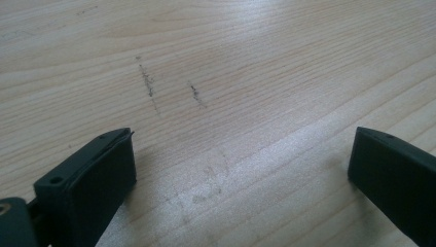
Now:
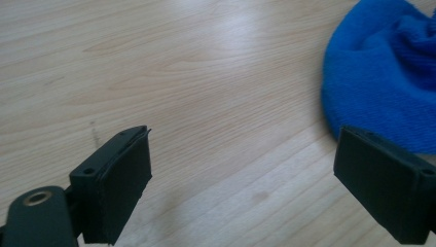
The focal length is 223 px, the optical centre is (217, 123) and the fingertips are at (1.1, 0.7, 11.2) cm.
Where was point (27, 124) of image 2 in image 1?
[62, 57]
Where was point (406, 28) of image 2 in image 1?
out of view
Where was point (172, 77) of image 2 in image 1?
[227, 9]
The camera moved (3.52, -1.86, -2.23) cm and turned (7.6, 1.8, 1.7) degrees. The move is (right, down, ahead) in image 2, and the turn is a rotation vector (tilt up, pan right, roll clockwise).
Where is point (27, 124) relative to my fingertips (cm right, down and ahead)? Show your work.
In image 1: (62, 57)
Lens distortion: small
With the camera's turn undone = (62, 57) rotated by (-7.6, -1.8, -1.7) degrees = (55, 92)
Parallax in y = 92 - 124 = -32 px
Pixels from centre = 92 - 123 = -31 px
Depth = (focal length * move down - pixels from centre * move ahead) / parallax = (223 * (-1.86) - (-31) * (-2.23)) / (-32) = (-414.78 - 69.13) / (-32) = -483.91 / (-32) = 15.1 cm
Right of the camera = (x - centre x) * depth / focal length = (27 - 217) * 15.1 / 223 = -12.9 cm
Down from the camera = (y - centre y) * depth / focal length = (124 - 123) * 15.1 / 223 = 0.1 cm
Offset = (right, down, depth) - fingertips = (-12.9, 0.1, 15.1) - (1.1, 0.7, 11.2) = (-14.0, -0.6, 3.9) cm
Would the fingertips close on that exact spot? no
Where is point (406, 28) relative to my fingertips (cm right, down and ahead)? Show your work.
In image 1: out of view, so can't triangulate
Depth ≈ 16.7 cm
Right of the camera ≈ 14.3 cm
Down from the camera ≈ -7.2 cm
Offset = (right, down, depth) - fingertips = (14.3, -7.2, 16.7) - (1.1, 0.7, 11.2) = (13.2, -7.9, 5.5) cm
Would the fingertips close on that exact spot? no
